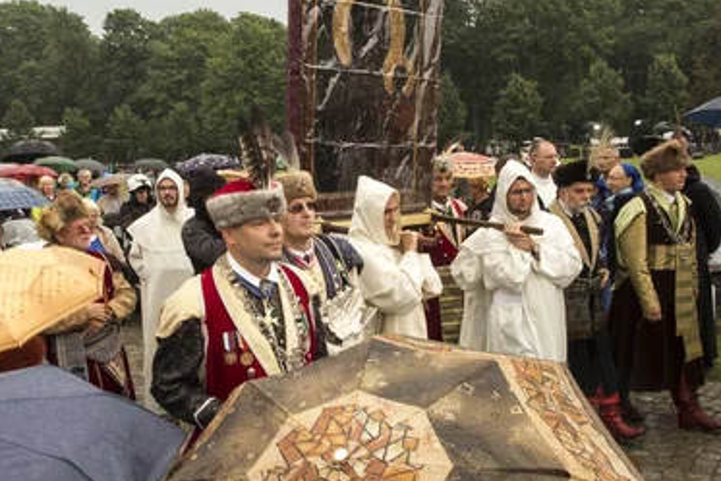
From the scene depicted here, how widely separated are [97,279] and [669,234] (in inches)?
167

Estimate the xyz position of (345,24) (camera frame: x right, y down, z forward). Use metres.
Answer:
(-0.12, -1.61, 5.48)

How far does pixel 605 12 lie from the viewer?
64.5 meters

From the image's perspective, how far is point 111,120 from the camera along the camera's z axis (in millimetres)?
56772

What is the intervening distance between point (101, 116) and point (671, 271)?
6454 cm

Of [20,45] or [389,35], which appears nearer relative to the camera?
[389,35]

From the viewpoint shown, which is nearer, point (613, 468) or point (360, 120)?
point (613, 468)

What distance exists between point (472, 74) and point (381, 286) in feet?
201

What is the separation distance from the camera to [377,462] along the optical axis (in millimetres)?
1692

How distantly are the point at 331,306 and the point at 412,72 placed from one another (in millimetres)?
3450

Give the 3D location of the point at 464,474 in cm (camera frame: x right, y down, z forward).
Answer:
(24, 53, 169)

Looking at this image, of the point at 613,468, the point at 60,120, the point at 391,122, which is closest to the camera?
the point at 613,468

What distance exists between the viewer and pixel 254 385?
82.2 inches

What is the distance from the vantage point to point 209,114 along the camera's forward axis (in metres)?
54.2

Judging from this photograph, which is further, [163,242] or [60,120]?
[60,120]

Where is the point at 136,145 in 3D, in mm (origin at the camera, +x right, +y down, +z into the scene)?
(-17019, -7185, 55306)

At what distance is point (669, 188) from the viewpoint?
18.3ft

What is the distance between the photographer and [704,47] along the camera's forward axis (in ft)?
191

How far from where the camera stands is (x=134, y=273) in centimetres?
737

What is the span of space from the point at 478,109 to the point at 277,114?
2083 cm

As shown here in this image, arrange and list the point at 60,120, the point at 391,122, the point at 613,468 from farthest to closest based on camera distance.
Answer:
the point at 60,120
the point at 391,122
the point at 613,468

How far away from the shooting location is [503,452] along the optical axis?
1.76 metres

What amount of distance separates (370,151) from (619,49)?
66.9m
